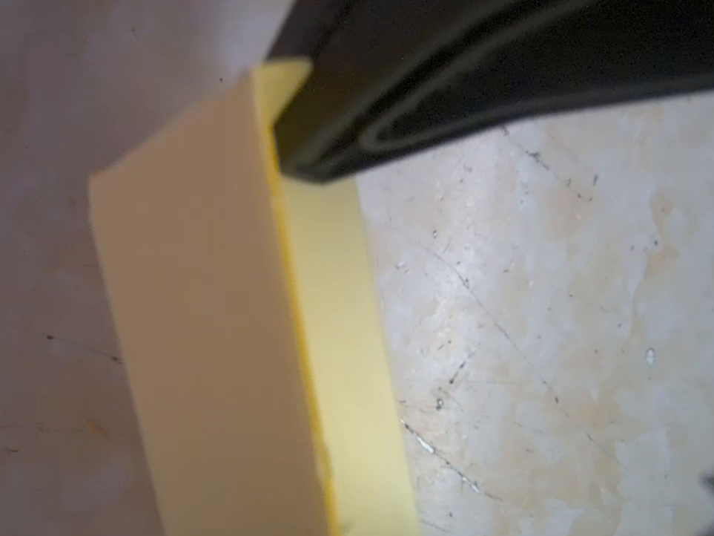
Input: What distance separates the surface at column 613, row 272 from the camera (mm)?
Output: 229 millimetres
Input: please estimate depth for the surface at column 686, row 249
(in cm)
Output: 24.2 centimetres
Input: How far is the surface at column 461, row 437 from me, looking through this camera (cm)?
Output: 20.5 centimetres
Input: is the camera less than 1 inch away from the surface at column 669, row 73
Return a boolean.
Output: false
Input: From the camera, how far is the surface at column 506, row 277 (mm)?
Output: 212 millimetres
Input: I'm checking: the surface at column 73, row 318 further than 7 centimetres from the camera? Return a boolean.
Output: true
